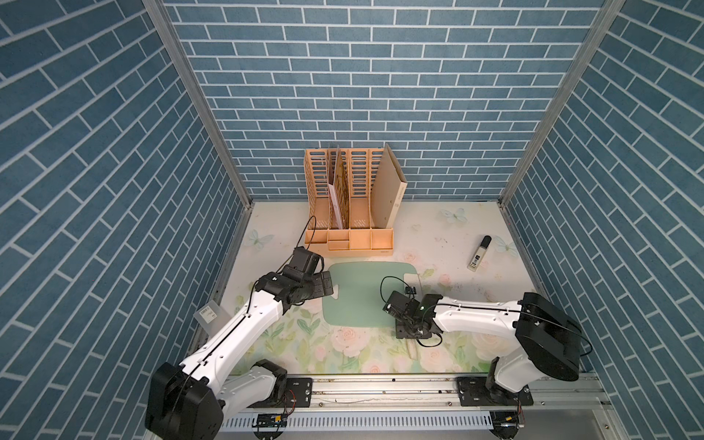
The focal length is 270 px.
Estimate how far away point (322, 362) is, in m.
0.81
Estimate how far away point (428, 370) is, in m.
0.79
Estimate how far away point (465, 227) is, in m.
1.16
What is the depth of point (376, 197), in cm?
112.7
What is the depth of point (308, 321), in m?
0.89
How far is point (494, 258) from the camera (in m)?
1.05
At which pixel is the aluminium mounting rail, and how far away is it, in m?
(422, 406), 0.742 m
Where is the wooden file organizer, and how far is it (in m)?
(339, 201), 0.952 m
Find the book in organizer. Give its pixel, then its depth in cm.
(338, 191), 91.1 cm
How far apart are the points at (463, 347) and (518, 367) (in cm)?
29.4
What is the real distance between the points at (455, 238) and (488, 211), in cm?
24.5
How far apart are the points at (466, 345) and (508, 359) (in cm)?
23.9
